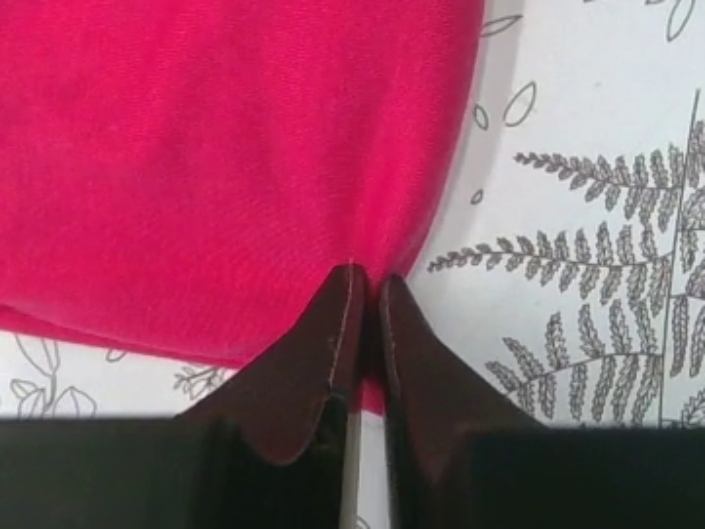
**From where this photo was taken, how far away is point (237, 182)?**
15.3 centimeters or so.

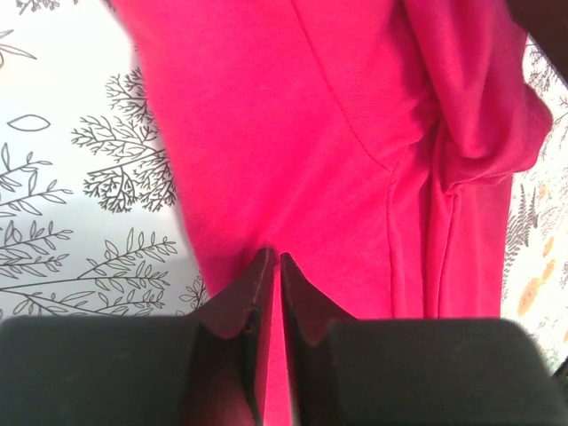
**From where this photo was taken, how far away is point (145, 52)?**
10.5 centimeters or so.

